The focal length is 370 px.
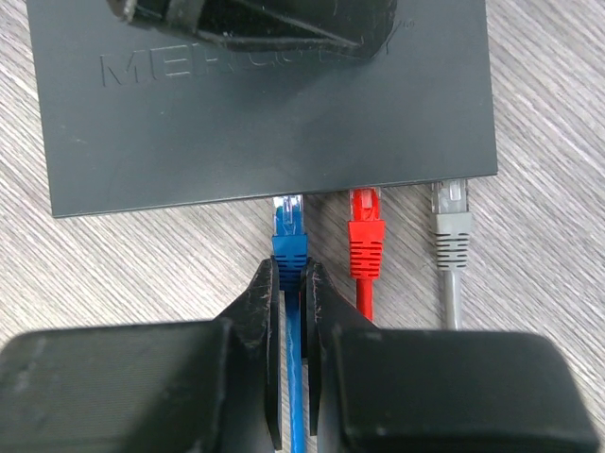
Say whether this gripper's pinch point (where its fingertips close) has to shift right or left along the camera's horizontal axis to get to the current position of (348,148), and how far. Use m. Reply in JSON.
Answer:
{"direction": "right", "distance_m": 0.018}

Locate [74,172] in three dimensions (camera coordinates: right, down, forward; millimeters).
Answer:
(-82, -19, 130)

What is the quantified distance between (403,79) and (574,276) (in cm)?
10.7

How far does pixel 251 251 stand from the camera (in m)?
0.155

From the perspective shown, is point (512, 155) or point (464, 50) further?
point (512, 155)

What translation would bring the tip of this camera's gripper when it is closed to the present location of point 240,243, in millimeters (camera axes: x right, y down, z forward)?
(-24, -10, 6)

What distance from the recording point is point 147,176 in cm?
13.0

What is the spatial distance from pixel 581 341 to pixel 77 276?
21.4 cm

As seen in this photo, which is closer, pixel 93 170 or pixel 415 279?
pixel 93 170

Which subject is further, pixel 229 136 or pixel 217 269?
pixel 217 269

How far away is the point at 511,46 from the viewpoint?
0.146 m

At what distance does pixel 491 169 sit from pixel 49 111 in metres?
0.155

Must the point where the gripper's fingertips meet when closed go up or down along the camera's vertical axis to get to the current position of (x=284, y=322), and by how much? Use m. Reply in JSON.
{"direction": "down", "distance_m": 0.020}

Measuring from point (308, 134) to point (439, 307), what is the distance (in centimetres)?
8.9

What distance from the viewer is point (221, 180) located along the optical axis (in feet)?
0.422

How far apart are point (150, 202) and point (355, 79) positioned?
0.272 feet

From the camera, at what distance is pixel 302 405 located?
0.140 metres

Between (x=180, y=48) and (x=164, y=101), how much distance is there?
0.019 m

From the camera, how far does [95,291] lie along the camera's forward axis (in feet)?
0.520

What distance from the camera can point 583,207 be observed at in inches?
5.84

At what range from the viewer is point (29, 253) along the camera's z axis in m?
0.159

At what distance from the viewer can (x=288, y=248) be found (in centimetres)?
13.4

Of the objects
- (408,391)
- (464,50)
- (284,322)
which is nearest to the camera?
(408,391)

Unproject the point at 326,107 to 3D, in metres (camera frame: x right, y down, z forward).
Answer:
(0.008, -0.041, 0.126)

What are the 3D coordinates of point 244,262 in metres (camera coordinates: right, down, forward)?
(-0.025, 0.015, 0.155)

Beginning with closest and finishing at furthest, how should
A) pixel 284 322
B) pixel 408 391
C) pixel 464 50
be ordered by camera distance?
pixel 408 391, pixel 464 50, pixel 284 322

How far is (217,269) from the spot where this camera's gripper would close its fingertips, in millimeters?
34
